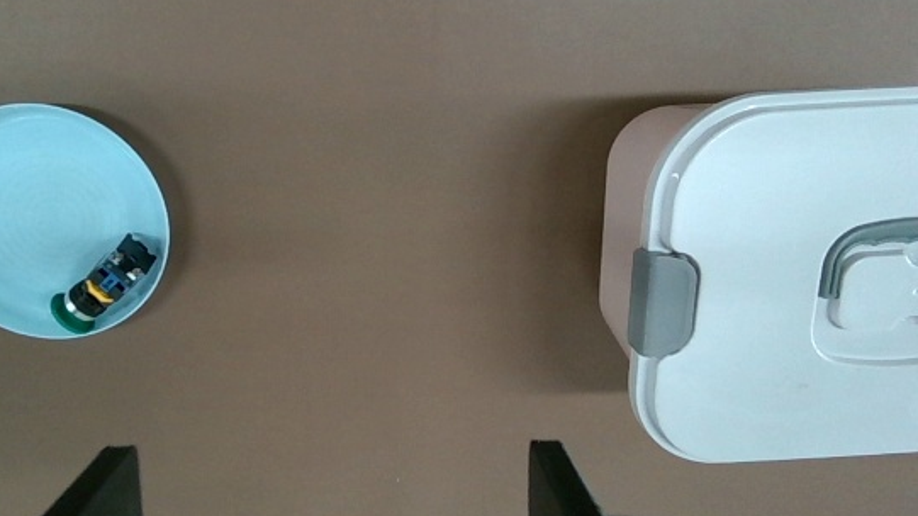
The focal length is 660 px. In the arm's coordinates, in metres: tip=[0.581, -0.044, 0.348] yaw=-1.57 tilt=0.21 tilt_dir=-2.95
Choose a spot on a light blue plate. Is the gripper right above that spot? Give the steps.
Light blue plate: pixel (29, 190)
Spot straight below the gripper: (346, 152)
Gap right in the picture ≈ -0.245 m
Gap up in the picture ≈ -0.021 m
Picture right, in the arm's axes = (cos(yaw), sin(yaw)) = (cos(-1.57), sin(-1.57)) = (0.001, -1.000)
Picture up, in the arm's axes = (-sin(yaw), cos(yaw)) = (1.000, 0.001)
Move = gap right · picture right + gap up · picture up = -0.245 · (0.001, -1.000) + (-0.021) · (1.000, 0.001) = (-0.021, 0.245) m
Goal = tip + move = (0.581, -0.044) + (-0.021, 0.245) = (0.560, 0.201) m
Length of the move = √((-0.021)² + 0.245²) = 0.246 m
Lined up (within 0.02 m)? 0.246 ≥ 0.02, so no
